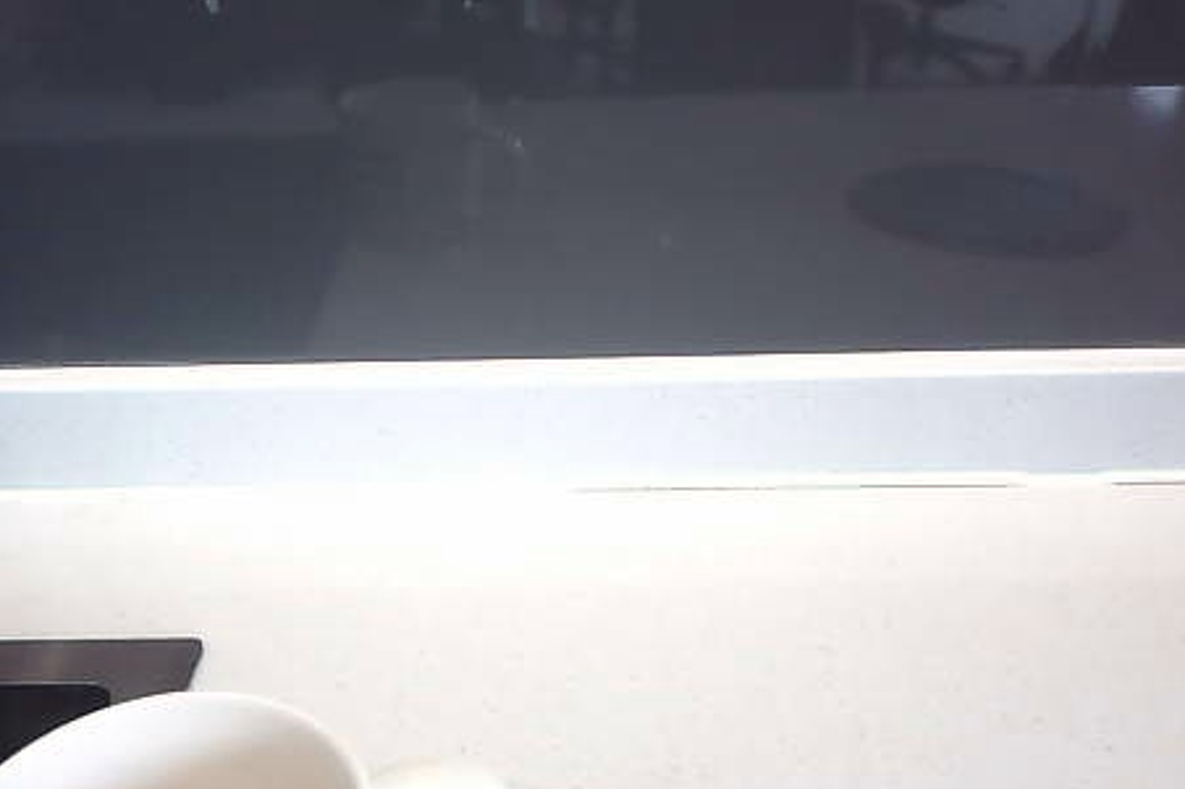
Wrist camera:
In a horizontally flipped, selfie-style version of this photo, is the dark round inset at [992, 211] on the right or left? left
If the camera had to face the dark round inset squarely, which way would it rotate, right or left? right
